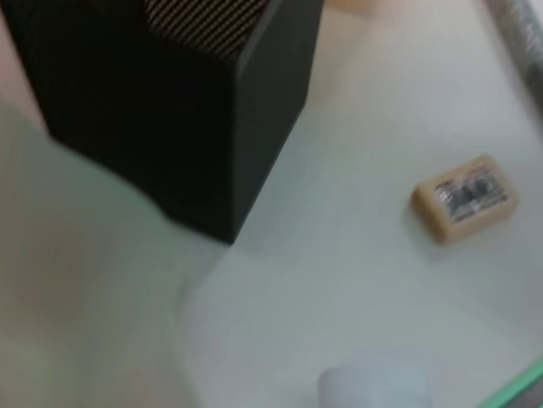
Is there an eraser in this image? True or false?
true

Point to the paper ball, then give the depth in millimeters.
can't see any paper ball

